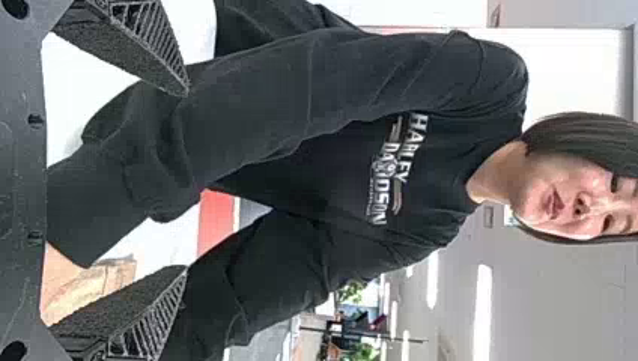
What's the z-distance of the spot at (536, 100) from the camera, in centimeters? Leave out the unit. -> 196.3
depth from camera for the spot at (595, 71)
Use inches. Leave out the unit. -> 76.5
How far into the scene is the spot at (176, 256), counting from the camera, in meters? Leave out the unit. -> 0.516
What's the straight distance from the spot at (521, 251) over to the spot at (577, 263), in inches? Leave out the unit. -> 31.0
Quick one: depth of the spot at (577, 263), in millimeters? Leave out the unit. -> 2311
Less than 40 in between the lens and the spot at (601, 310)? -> no
